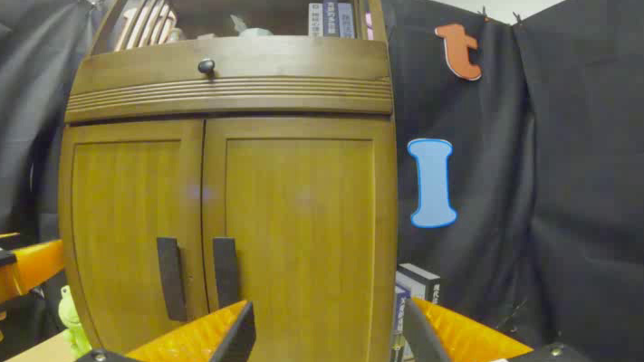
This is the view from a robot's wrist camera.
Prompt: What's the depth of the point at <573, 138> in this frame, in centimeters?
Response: 74.6

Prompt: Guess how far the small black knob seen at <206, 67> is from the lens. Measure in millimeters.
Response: 396

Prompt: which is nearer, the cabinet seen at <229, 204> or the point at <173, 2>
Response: cabinet seen at <229, 204>

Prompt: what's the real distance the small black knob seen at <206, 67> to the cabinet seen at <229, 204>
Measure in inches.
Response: 9.7

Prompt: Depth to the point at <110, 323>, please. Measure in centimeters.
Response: 36.5

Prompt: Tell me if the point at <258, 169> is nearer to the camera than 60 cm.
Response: Yes

